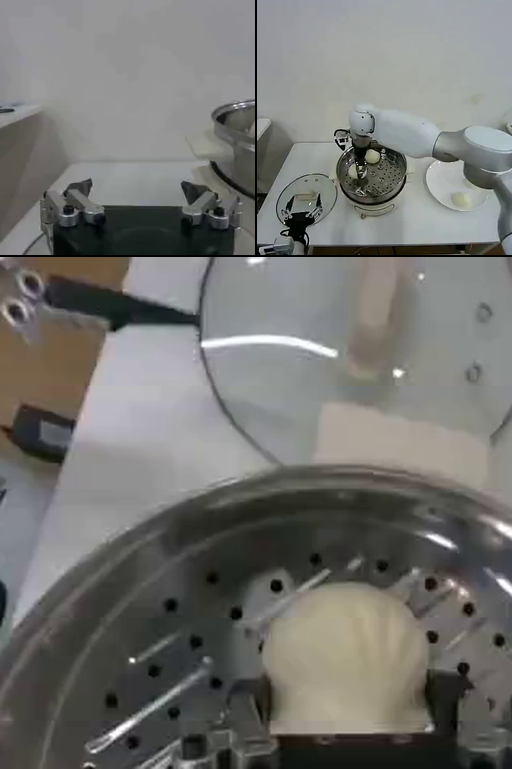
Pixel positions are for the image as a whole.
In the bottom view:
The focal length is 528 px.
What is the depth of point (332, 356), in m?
0.438
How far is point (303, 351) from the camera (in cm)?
43.8
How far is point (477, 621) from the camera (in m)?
0.275
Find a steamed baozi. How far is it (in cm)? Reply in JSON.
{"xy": [342, 660], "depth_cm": 18.4}
